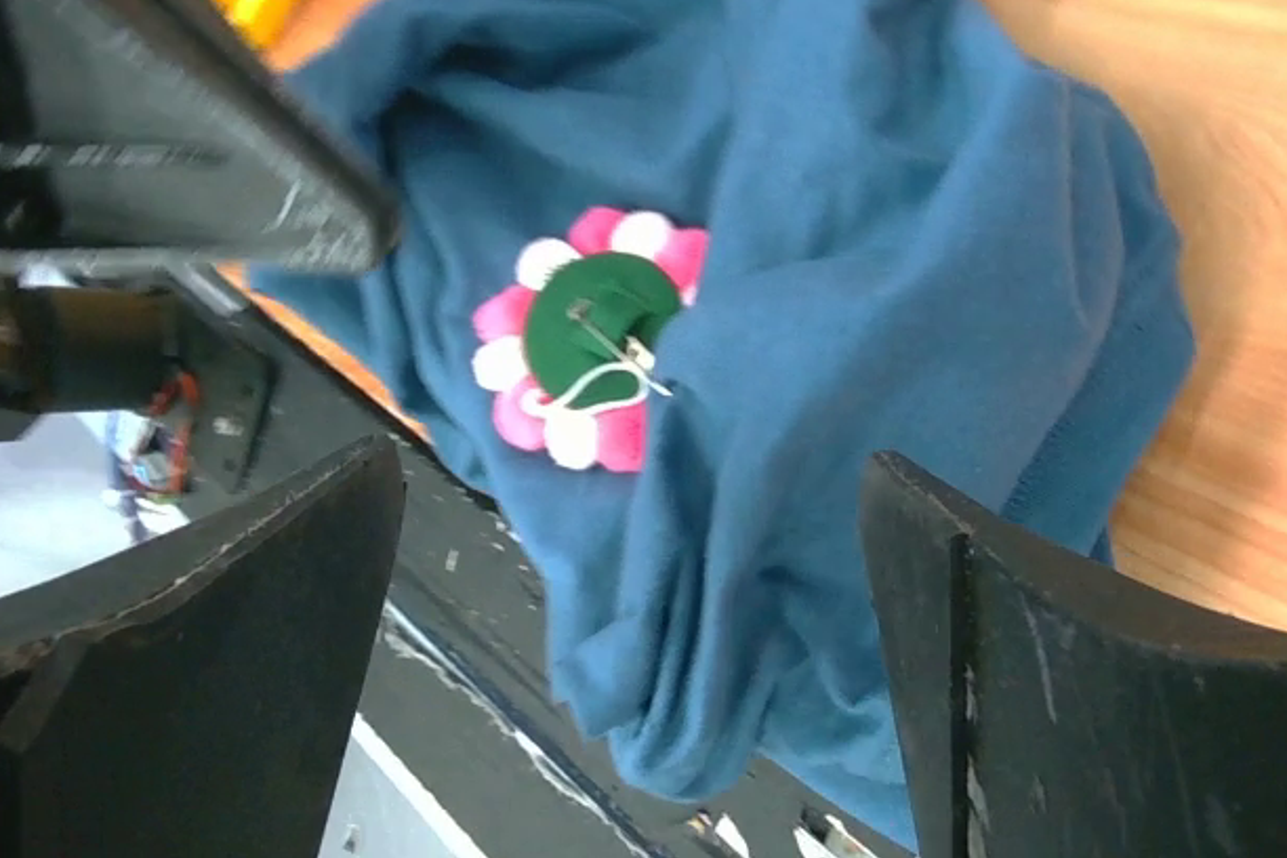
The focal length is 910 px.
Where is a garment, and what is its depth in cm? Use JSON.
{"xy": [915, 230], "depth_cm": 17.3}
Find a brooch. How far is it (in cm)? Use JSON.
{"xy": [589, 339], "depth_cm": 21.7}
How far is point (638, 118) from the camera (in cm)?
24.3
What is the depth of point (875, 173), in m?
0.182
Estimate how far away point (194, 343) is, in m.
0.455
